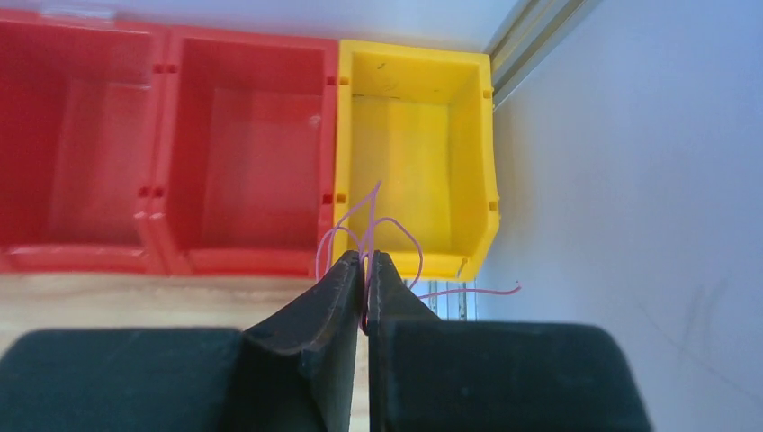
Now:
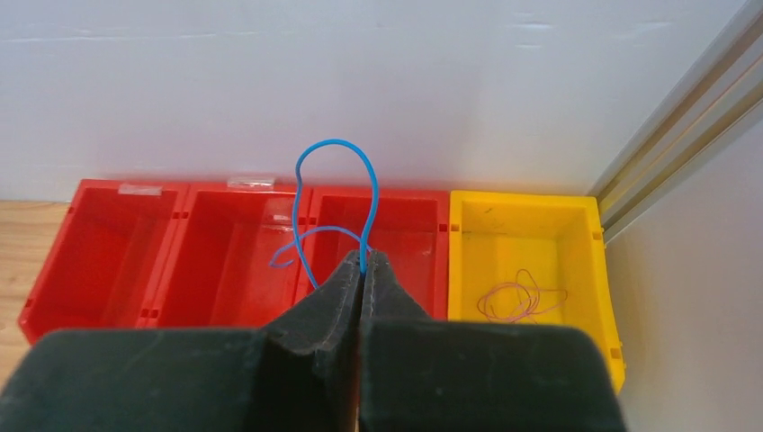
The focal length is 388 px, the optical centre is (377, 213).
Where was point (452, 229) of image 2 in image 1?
[340, 89]
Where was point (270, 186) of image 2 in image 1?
[109, 21]
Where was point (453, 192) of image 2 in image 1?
[343, 39]
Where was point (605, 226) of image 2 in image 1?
[495, 88]
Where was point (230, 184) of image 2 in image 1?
[47, 12]
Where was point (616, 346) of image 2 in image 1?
[495, 199]
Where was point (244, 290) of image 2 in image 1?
[95, 161]
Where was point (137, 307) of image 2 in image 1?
out of view
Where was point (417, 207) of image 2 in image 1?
[301, 60]
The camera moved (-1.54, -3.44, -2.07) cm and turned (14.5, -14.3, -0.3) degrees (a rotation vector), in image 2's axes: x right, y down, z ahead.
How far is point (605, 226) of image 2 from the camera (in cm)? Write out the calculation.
In image 1: (495, 88)
Lens distortion: small
With the camera's turn undone = (495, 88) rotated by (-14.5, 14.3, 0.3) degrees = (603, 184)
Shift in y = 184 - 226 = -42 px
Pixels from centre = 184 - 213 = -29 px
Depth = (focal length × move down - pixels from centre × move ahead) / shift = (388 × (-3.44) - (-29) × (-2.07)) / (-42) = (-1334.72 - 60.03) / (-42) = -1394.75 / (-42) = 33.2 cm
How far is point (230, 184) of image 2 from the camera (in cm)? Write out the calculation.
In image 1: (47, 12)
Lens distortion: small
With the camera's turn undone = (47, 12) rotated by (-14.5, 14.3, 0.3) degrees = (206, 143)
Shift in y = 143 - 184 = -41 px
Pixels from centre = 143 - 213 = -70 px
Depth = (focal length × move down - pixels from centre × move ahead) / shift = (388 × (-3.44) - (-70) × (-2.07)) / (-41) = (-1334.72 - 144.9) / (-41) = -1479.62 / (-41) = 36.1 cm
